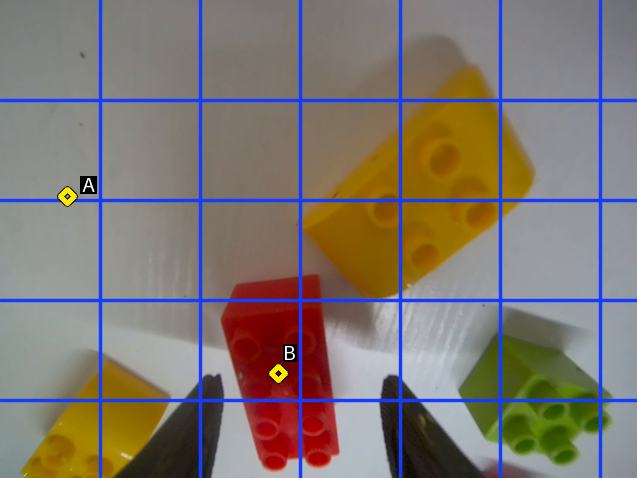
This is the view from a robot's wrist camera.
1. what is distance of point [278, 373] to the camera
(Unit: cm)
8.1
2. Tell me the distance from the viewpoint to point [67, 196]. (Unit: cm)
8.2
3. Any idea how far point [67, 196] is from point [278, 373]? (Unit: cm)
8.7
